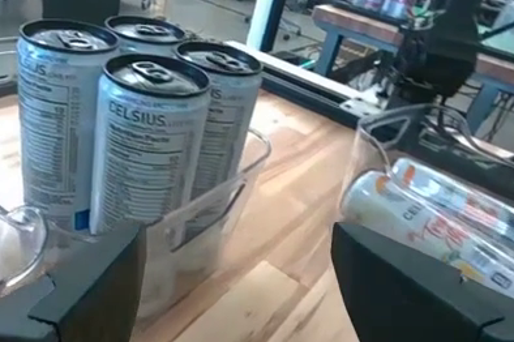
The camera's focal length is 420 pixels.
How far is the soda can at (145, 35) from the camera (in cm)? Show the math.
True size ≈ 4.6 cm
Opposite edges: (115, 33), (184, 38)
Size in pixels = √((184 - 115)² + (38 - 33)²) = 69 px
Distance = focal length · true size / size in pixels = 420 · 4.6 / 69 = 28.0 cm
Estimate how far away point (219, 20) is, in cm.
444.2
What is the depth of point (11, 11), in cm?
355.8
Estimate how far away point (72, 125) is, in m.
0.24
